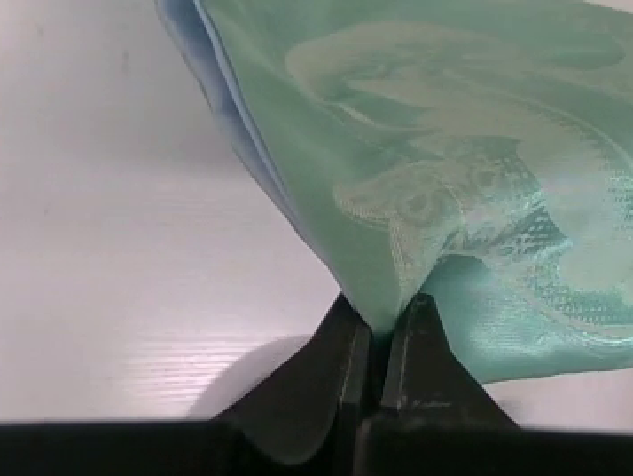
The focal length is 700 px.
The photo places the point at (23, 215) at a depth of 401 mm.
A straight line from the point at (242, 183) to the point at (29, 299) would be 140 mm long.
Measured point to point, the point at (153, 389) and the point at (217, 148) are 159 mm apart.
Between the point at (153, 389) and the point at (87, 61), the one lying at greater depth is the point at (153, 389).
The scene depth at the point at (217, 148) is 445 mm.
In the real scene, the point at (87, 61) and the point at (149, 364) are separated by 186 mm, point to point.
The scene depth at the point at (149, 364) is 455 mm.
